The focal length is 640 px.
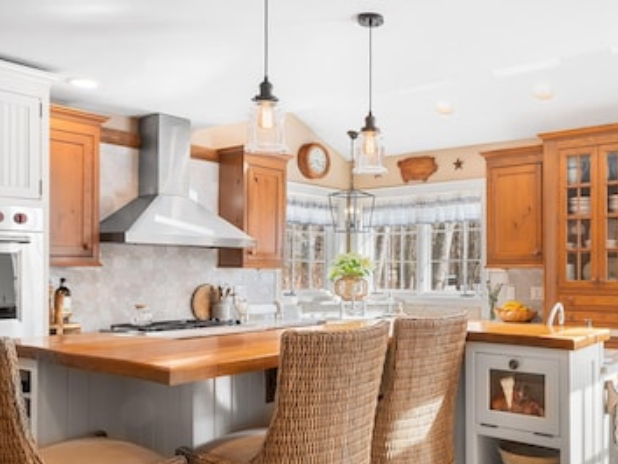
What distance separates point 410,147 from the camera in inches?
242

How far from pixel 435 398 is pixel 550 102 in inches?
135

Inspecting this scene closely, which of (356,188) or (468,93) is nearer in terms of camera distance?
(468,93)

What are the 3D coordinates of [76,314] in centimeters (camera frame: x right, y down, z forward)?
(-154, 56, 460)

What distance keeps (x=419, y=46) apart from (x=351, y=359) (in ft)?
7.41

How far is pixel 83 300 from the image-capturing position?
182 inches

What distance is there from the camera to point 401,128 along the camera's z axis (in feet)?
19.5

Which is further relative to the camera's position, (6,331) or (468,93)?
(468,93)

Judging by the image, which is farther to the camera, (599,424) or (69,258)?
(69,258)

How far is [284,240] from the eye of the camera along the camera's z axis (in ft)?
18.6

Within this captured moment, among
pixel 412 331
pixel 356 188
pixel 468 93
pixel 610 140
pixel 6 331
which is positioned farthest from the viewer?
pixel 356 188

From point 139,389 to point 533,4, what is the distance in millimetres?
2253

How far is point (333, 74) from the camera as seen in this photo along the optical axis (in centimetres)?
406

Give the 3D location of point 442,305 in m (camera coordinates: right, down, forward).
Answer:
(1.27, 0.70, 6.02)

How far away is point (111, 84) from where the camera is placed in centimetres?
424

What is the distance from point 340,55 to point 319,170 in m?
2.74

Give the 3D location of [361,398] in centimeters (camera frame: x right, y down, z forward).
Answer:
(15, 47, 179)

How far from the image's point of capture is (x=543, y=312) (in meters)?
4.76

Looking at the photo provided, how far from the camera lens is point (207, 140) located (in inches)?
223

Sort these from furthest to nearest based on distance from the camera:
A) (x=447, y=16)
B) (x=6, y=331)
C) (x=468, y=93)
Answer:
(x=468, y=93) → (x=6, y=331) → (x=447, y=16)

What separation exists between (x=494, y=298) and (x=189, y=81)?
9.94ft

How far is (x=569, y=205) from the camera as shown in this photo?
14.7 feet

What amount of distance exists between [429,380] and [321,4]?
1741mm
